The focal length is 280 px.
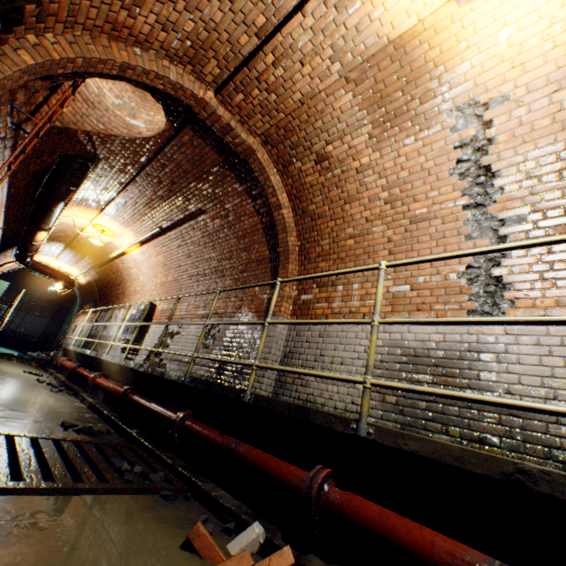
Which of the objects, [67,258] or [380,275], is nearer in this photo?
[380,275]

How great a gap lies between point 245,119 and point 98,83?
293cm

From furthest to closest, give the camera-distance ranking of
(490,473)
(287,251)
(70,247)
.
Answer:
(70,247) > (287,251) > (490,473)

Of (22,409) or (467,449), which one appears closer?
(467,449)

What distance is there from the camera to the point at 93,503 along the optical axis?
200 centimetres

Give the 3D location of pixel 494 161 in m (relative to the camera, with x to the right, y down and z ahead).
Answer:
(2.38, -1.36, 3.18)

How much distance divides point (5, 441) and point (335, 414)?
299 cm

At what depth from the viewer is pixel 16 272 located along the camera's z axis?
19.9 m

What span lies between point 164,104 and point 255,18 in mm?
2023

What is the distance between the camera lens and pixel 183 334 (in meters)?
7.26

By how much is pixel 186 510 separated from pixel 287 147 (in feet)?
15.7

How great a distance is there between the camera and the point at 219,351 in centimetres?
588

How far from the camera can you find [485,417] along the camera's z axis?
2604mm

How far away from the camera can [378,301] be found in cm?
226

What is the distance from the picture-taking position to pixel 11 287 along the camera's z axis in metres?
19.7

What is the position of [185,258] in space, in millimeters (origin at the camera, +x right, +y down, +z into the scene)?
(-2833, -705, 8203)

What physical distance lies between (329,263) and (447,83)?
2672 millimetres

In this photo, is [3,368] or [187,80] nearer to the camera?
[187,80]

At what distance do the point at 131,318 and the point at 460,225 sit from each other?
9.79 metres

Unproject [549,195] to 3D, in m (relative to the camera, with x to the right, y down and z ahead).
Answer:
(2.72, -0.89, 2.88)

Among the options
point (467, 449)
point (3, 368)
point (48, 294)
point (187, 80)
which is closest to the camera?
point (467, 449)

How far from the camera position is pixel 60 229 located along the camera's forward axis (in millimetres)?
10359

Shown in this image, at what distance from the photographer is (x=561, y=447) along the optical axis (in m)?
2.22
